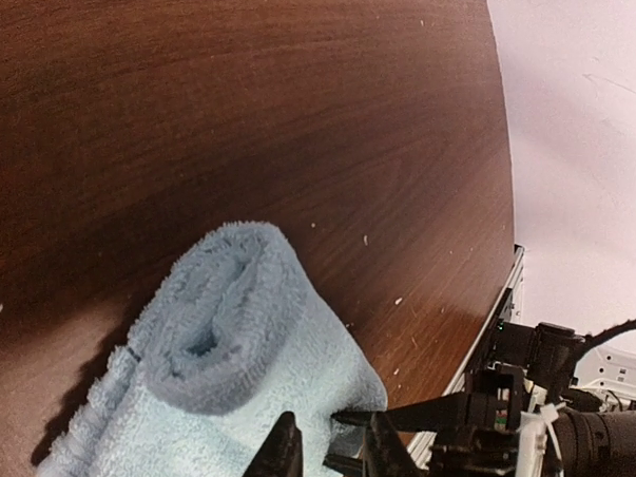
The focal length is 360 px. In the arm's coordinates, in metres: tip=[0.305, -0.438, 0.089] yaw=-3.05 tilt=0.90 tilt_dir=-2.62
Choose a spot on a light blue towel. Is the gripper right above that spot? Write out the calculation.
Light blue towel: at (237, 344)
Where the gripper would land: (200, 352)
Error right in the picture ≈ -0.008 m (as if seen from straight overhead; perspective puts the point's pixel right of the landing spot)
Error up in the picture ≈ 0.020 m
Picture right, in the arm's axes = (cos(yaw), sin(yaw)) = (cos(-3.05), sin(-3.05)) = (-0.996, -0.091)
Picture up, in the arm's axes = (-sin(yaw), cos(yaw)) = (0.091, -0.996)
Move = error right × picture right + error up × picture up = -0.008 × (-0.996, -0.091) + 0.020 × (0.091, -0.996) = (0.010, -0.019) m
New position = tip + move = (0.305, -0.438) + (0.010, -0.019) = (0.315, -0.457) m
Length of the move = √(0.010² + (-0.019)²) = 0.021 m
Lined up (within 0.02 m)? 0.021 ≥ 0.02, so no
